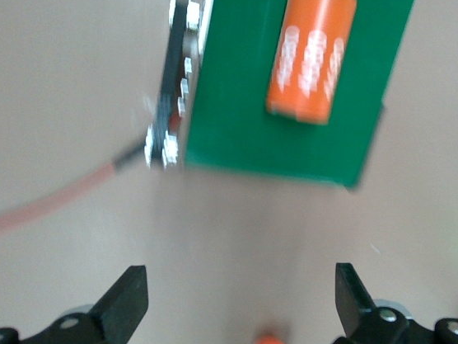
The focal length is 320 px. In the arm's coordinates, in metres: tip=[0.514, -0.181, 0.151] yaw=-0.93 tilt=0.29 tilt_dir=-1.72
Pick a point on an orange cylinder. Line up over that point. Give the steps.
Orange cylinder: at (320, 10)
Where the gripper would land: (218, 166)
Offset right in the image: about 0.065 m
Offset up in the image: about 0.132 m
Image right, in the arm's axes = (cos(yaw), sin(yaw)) = (cos(-0.93), sin(-0.93)) = (0.598, -0.802)
Image up, in the arm's axes = (-sin(yaw), cos(yaw)) = (0.802, 0.598)
Move = offset right * image right + offset up * image up = 0.065 * (0.598, -0.802) + 0.132 * (0.802, 0.598) = (0.145, 0.027) m
Target = tip + move = (0.514, -0.181) + (0.145, 0.027) = (0.659, -0.154) m
Distance to move = sqrt(0.145^2 + 0.027^2) = 0.147 m
Lined up before moving (within 0.02 m)? 0.147 >= 0.02, so no
